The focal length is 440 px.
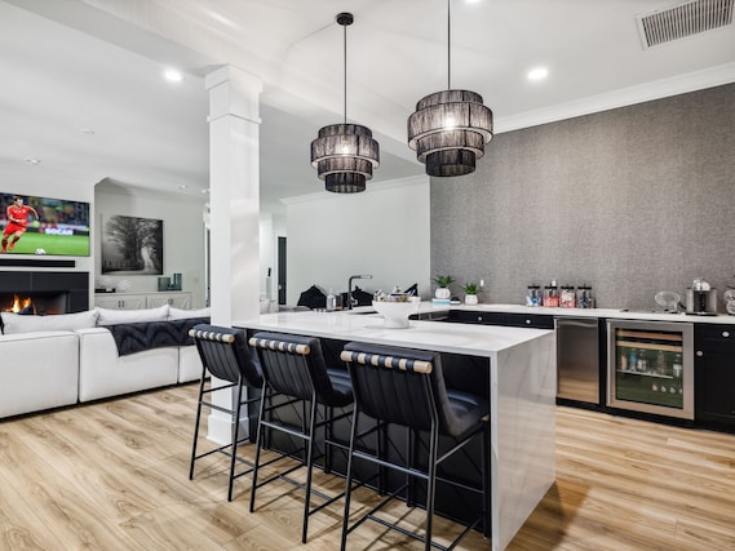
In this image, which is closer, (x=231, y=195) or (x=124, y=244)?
(x=231, y=195)

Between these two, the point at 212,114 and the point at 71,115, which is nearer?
the point at 212,114

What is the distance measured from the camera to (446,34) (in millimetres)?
3165

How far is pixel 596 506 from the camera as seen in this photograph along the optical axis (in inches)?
91.5

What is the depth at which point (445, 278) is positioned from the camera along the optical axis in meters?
5.21

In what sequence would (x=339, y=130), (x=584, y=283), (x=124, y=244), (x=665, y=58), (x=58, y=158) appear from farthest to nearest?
(x=124, y=244), (x=58, y=158), (x=584, y=283), (x=665, y=58), (x=339, y=130)

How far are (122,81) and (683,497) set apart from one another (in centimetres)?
495

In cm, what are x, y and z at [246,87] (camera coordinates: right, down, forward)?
(-87, -134, 314)

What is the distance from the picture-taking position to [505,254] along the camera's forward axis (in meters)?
4.94

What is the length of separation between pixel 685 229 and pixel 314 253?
6025 mm

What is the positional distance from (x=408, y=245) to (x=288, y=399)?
460cm

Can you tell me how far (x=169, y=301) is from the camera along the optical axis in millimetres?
8700

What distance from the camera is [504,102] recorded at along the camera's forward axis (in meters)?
4.43

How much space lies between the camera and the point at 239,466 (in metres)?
2.76

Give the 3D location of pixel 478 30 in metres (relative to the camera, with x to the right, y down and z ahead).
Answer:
(0.77, -1.71, 3.13)

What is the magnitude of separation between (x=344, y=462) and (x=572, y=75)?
3.63 m

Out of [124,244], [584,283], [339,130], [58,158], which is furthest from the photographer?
[124,244]

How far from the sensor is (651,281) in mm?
4105

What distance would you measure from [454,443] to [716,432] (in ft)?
8.36

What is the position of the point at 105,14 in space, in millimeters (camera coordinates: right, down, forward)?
(-1428, -1420, 2375)

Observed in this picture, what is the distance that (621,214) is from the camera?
14.0 ft

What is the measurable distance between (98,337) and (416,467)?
327 centimetres

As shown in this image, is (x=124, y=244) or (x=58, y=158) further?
(x=124, y=244)
